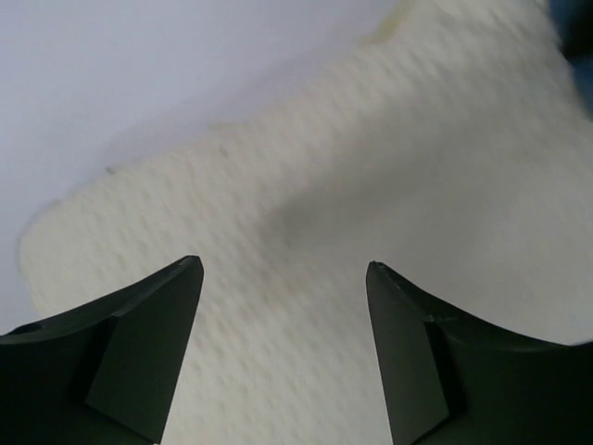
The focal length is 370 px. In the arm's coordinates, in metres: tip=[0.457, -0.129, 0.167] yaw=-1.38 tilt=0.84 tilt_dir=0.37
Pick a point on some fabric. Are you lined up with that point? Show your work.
Fabric: pixel (433, 158)
Spot straight below the gripper: (326, 231)
Error right in the image ≈ 0.075 m
Error up in the image ≈ 0.054 m
Image right, in the arm's axes = (cos(yaw), sin(yaw)) = (cos(-1.38), sin(-1.38)) = (0.190, -0.982)
Image up, in the arm's axes = (-sin(yaw), cos(yaw)) = (0.982, 0.190)
Move = error right × image right + error up × image up = 0.075 × (0.190, -0.982) + 0.054 × (0.982, 0.190) = (0.067, -0.063) m
Target = tip + move = (0.457, -0.129) + (0.067, -0.063) = (0.524, -0.192) m
Distance to move = √(0.067² + (-0.063)²) = 0.092 m
Lined up (within 0.02 m)? 0.092 ≥ 0.02, so no
